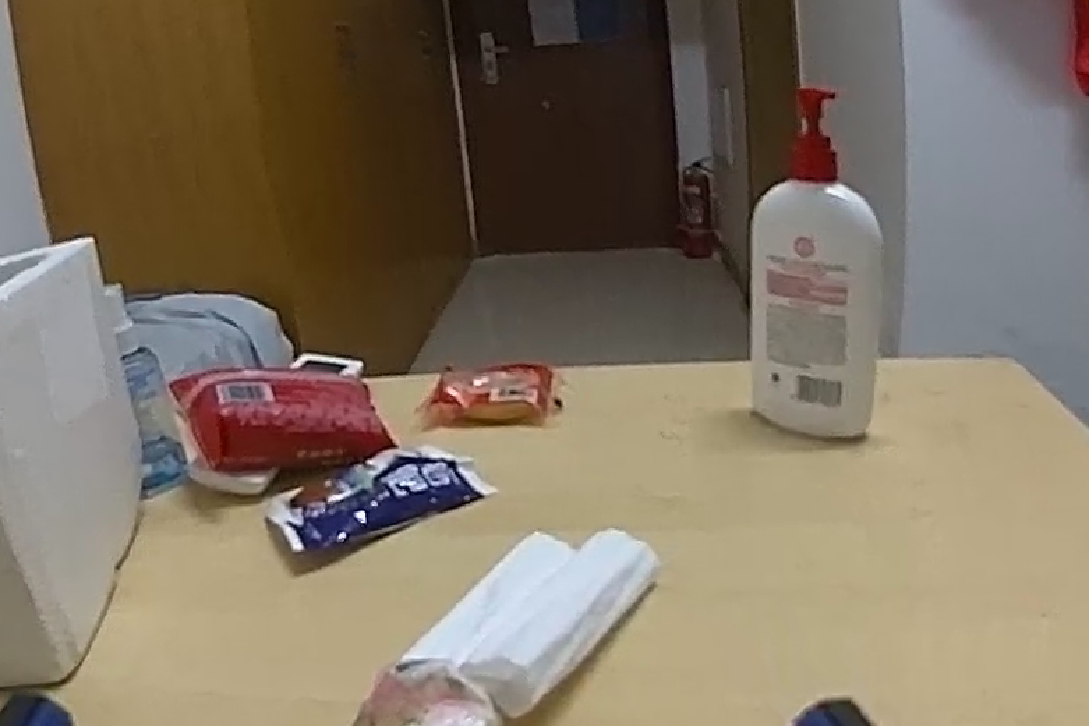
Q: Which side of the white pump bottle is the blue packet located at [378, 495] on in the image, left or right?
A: left
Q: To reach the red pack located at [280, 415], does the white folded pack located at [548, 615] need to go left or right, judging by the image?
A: left
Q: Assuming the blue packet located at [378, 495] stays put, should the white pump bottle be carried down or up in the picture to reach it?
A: down
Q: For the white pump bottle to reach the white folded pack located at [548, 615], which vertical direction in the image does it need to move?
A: down
